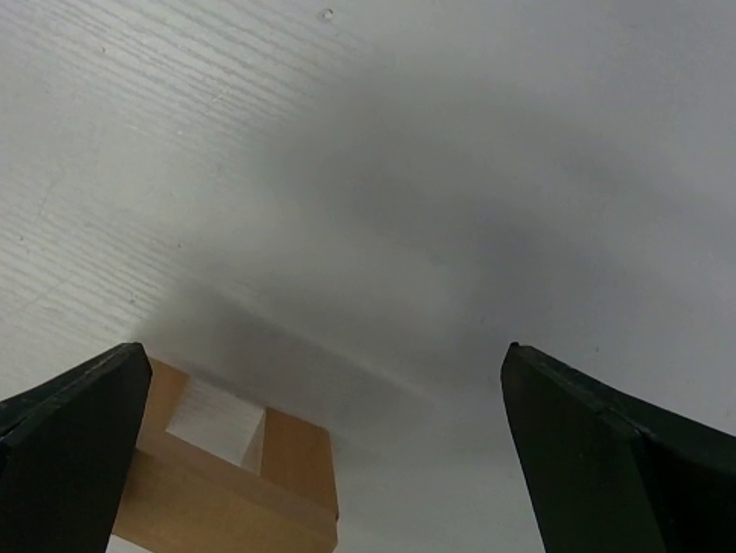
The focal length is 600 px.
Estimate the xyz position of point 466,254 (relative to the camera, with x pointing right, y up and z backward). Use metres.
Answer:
(0.032, 0.007, -0.202)

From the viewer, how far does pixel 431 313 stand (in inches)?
8.11

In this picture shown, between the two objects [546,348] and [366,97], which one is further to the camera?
[546,348]

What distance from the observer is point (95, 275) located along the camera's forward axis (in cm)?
18.8

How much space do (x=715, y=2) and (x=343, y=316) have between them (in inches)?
6.04

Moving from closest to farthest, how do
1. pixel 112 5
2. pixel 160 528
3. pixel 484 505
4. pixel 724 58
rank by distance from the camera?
pixel 160 528 → pixel 112 5 → pixel 724 58 → pixel 484 505

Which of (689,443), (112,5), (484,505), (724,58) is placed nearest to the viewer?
(689,443)

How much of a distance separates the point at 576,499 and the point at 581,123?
130 mm

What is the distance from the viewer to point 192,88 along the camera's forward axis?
179 mm

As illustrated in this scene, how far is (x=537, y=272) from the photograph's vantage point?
0.679ft

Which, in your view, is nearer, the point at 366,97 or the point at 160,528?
the point at 160,528

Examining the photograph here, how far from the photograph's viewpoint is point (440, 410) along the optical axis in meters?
0.215

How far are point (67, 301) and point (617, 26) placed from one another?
0.197 metres

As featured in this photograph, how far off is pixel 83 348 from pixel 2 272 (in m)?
0.036

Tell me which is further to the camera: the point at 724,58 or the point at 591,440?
the point at 724,58

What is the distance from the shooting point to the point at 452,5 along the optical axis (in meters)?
0.183

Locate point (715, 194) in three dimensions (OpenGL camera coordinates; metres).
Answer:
(0.116, 0.028, -0.208)

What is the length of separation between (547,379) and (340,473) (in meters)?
0.118

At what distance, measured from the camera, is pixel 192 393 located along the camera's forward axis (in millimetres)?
202

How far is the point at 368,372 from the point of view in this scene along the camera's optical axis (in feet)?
0.683

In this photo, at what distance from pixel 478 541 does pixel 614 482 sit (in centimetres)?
15.4

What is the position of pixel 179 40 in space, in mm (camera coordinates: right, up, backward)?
(-57, 71, -175)

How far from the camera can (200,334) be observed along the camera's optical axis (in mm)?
198
